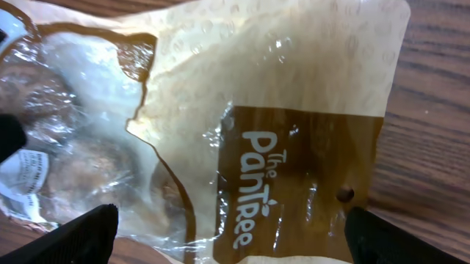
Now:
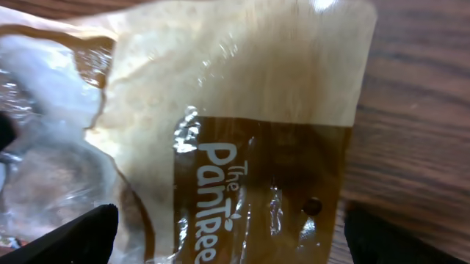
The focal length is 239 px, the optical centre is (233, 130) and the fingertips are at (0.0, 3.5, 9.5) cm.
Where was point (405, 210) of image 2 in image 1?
[411, 208]
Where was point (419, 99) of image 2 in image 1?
[432, 106]
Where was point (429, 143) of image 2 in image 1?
[438, 146]
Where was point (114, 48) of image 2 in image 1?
[156, 44]
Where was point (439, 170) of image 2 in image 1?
[446, 172]
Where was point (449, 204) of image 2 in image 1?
[455, 205]
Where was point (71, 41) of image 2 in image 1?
[115, 37]
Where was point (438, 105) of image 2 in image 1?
[449, 112]
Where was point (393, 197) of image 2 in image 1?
[401, 196]
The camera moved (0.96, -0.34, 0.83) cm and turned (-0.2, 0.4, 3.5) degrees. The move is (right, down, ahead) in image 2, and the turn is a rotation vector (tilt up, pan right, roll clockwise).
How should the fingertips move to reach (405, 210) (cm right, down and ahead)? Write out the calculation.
Same point in image 1: (411, 208)
Lens distortion: small
With the camera's turn undone = (411, 208) rotated by (0.2, -0.4, -3.5) degrees = (413, 196)
Parallax in y = 196 − 210 = -14 px
Pixels from centre = 196 − 130 = 66 px
Depth = (focal length × move down − pixels from centre × move ahead) / parallax = (239 × (-0.34) − 66 × 0.83) / (-14) = (-81.26 − 54.78) / (-14) = -136.04 / (-14) = 9.7 cm
Right of the camera = (x − centre x) × depth / focal length = (405 − 233) × 9.7 / 239 = 7.0 cm
Down from the camera = (y − centre y) × depth / focal length = (210 − 130) × 9.7 / 239 = 3.2 cm
From the fingertips = (right, down, depth) − fingertips = (7.0, 3.2, 9.7) − (0.0, 3.5, 9.5) = (7.0, -0.3, 0.2) cm
Is that point where the fingertips would close? no
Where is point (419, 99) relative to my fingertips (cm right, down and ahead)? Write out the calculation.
Same point in image 1: (432, 106)
Lens distortion: small
With the camera's turn undone = (432, 106) rotated by (0.2, -0.4, -3.5) degrees = (427, 93)
Parallax in x = 427 − 419 = 8 px, too small to triangulate
Estimated depth ≈ 8.3 cm
Right of the camera = (x − centre x) × depth / focal length = (419 − 233) × 8.3 / 239 = 6.5 cm
Down from the camera = (y − centre y) × depth / focal length = (99 − 130) × 8.3 / 239 = -1.1 cm
From the fingertips = (right, down, depth) − fingertips = (6.5, -1.1, 8.3) − (0.0, 3.5, 9.5) = (6.5, -4.6, -1.2) cm
Is that point where the fingertips would close? no
